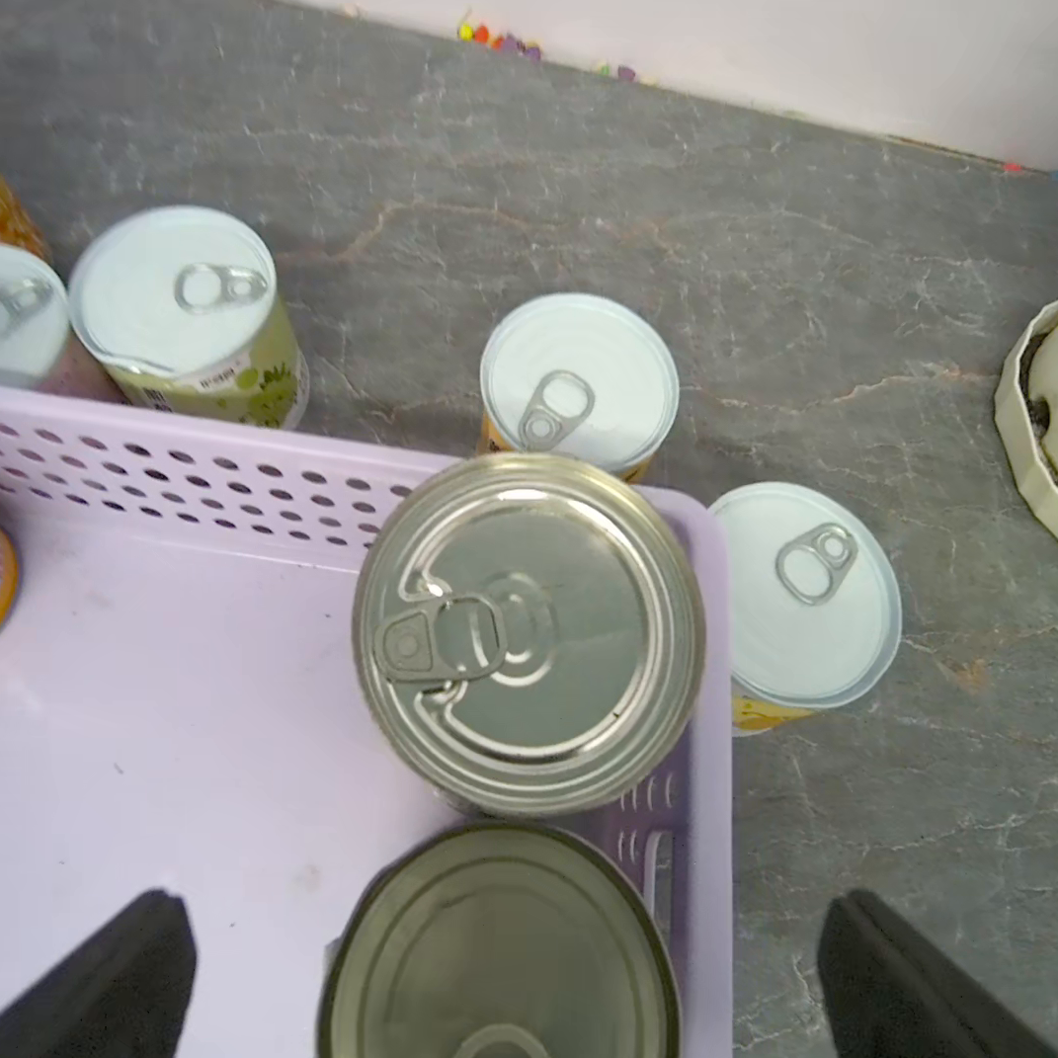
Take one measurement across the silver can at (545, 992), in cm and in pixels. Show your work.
Real size ≈ 7.2 cm
Edge pixels: (323, 992), (676, 992)
Apparent size = 676 - 323 = 353 px
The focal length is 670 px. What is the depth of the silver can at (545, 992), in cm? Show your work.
Distance from the camera = focal length · real size / apparent size = 670 · 7.2 / 353 = 13.7 cm
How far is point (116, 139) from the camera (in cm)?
35.8
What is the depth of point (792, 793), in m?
0.26
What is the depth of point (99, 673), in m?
0.25
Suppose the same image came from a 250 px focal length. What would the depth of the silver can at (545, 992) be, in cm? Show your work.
Distance from the camera = focal length · real size / apparent size = 250 · 7.2 / 353 = 5.1 cm
